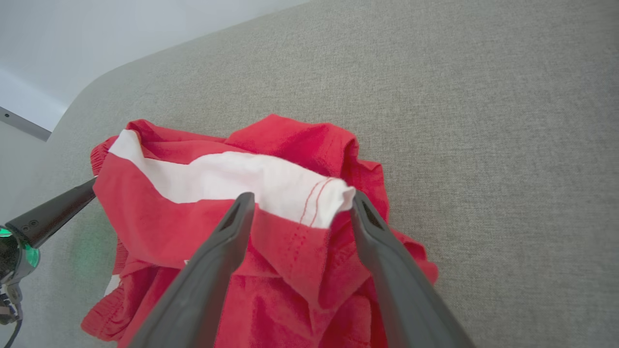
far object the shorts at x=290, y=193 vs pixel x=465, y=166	pixel x=465, y=166
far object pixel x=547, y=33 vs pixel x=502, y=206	pixel x=547, y=33
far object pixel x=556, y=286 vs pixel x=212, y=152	pixel x=212, y=152
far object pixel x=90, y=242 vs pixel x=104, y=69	pixel x=104, y=69
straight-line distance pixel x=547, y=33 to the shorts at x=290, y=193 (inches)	9
